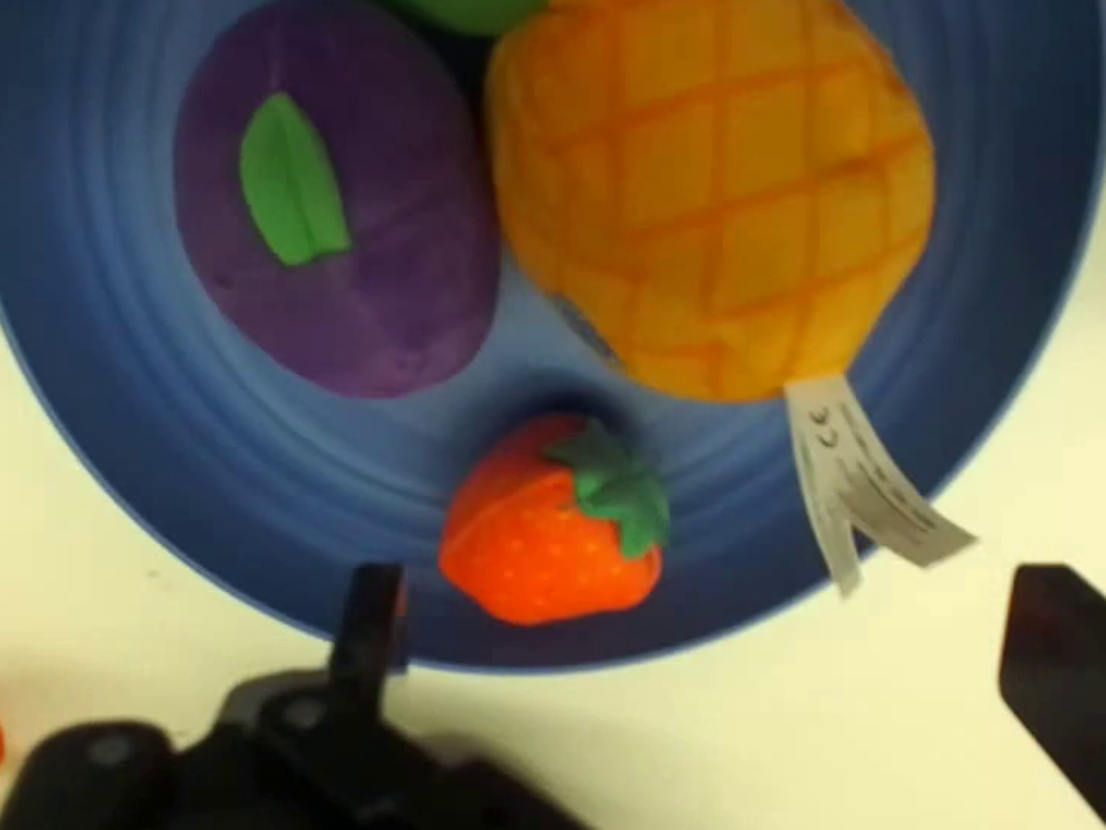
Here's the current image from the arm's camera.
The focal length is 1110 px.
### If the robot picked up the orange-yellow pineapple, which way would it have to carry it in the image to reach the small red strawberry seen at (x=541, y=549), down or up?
down

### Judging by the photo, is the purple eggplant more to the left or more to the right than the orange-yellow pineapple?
left

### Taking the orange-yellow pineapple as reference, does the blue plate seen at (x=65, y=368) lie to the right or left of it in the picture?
left

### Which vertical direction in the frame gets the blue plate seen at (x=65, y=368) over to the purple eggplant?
up

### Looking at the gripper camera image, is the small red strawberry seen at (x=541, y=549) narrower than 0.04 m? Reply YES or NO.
NO

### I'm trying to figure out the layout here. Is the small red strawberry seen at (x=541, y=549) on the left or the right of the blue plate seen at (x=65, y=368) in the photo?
right

